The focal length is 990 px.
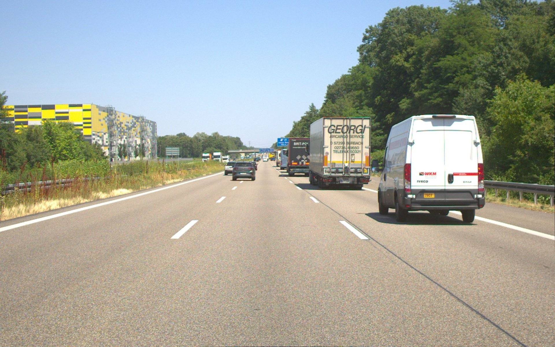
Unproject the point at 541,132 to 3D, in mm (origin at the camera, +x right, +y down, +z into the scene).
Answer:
(11201, -1548, 41731)

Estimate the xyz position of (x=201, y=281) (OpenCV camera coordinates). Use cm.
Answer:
(-97, 143, 1282)

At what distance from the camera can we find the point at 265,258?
15.8m

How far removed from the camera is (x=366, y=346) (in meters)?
8.29

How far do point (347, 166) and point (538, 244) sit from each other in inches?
1337

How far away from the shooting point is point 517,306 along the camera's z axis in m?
10.6

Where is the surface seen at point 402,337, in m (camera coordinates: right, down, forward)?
(1.13, 1.49, 8.86)

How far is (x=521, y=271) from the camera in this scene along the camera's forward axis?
46.7 ft

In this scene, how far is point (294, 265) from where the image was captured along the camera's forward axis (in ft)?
48.9

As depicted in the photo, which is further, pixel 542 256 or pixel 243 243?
pixel 243 243

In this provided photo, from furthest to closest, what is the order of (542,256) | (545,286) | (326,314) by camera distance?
(542,256) → (545,286) → (326,314)

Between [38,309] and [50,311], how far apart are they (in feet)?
0.87

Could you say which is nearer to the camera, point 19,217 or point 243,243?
point 243,243

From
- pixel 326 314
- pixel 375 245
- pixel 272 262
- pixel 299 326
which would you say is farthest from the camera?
pixel 375 245

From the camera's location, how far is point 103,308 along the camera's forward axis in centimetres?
1063

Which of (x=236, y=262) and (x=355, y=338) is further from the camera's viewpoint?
(x=236, y=262)

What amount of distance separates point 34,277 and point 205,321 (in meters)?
4.31

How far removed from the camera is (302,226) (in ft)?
77.0

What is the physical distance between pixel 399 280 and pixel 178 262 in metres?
3.80

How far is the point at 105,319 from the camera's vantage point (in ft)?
32.0

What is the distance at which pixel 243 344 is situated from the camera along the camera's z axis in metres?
8.40

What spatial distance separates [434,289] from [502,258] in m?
4.32

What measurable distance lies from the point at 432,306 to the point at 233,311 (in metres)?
2.15
